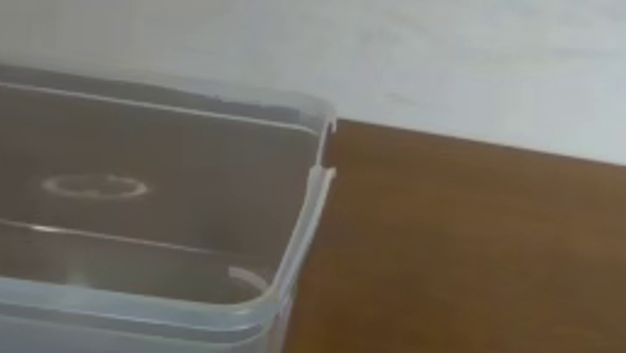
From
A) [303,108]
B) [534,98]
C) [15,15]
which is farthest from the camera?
[15,15]

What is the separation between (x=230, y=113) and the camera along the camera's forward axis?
398mm

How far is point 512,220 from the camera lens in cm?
51.2

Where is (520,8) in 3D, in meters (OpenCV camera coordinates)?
(0.151, -0.121, 0.568)

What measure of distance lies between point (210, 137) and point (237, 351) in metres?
0.17

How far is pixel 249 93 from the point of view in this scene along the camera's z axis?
0.40 meters

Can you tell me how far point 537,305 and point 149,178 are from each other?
0.22 metres

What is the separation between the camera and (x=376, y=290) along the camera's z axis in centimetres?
43.0

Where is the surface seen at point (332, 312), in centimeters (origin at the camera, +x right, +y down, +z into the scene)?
(1.1, 7.1, 40.9)

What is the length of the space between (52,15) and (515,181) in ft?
1.25

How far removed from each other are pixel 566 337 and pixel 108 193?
25.4cm

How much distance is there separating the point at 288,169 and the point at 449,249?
5.09 inches

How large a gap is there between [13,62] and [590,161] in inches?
16.42

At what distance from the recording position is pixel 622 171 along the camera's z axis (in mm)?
593

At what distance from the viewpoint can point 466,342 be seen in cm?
39.6

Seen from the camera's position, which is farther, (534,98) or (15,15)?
(15,15)

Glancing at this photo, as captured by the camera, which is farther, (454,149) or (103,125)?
(454,149)

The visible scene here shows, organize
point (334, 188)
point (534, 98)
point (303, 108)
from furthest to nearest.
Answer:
point (534, 98) → point (334, 188) → point (303, 108)

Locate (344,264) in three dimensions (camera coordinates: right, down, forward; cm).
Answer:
(1.9, 5.0, 45.0)

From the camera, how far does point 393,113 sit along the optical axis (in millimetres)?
624

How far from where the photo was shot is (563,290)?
17.49 inches

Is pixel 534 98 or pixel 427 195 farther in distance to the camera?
pixel 534 98

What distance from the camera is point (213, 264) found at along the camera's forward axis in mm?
434
